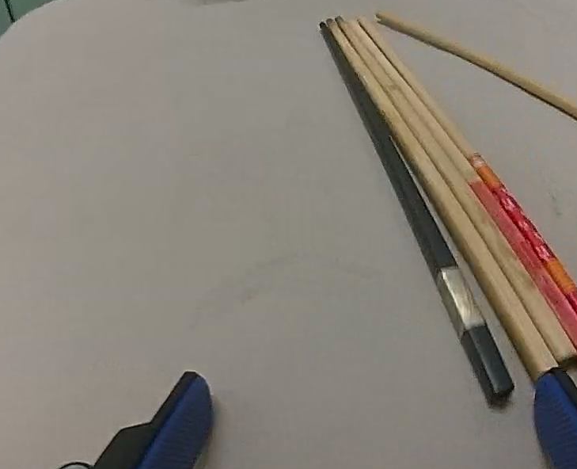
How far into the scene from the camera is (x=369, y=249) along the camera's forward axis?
15.1 centimetres

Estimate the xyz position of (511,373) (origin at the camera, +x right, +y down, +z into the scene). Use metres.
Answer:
(0.058, 0.037, 0.114)

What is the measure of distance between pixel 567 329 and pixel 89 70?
297 mm

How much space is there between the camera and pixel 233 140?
0.664 feet

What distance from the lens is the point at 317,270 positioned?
0.486 ft

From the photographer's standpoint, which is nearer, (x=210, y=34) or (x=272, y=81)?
(x=272, y=81)

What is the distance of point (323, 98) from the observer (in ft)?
0.708

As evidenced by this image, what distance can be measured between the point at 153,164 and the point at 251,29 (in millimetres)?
135

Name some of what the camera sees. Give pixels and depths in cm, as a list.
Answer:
- chopsticks [437,188]: 15.9 cm
- table [72,211]: 18.7 cm

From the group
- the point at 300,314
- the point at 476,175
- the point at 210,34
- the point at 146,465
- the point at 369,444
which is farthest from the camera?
the point at 210,34

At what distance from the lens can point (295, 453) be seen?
110 millimetres

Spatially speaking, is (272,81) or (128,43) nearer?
(272,81)

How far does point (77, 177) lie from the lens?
0.203 metres

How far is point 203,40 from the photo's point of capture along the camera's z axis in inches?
11.18

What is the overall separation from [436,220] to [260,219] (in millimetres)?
59

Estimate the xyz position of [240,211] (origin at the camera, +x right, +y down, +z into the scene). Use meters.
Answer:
(-0.017, -0.008, 0.171)

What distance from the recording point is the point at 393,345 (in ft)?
0.415

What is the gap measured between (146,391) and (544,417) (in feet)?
0.343
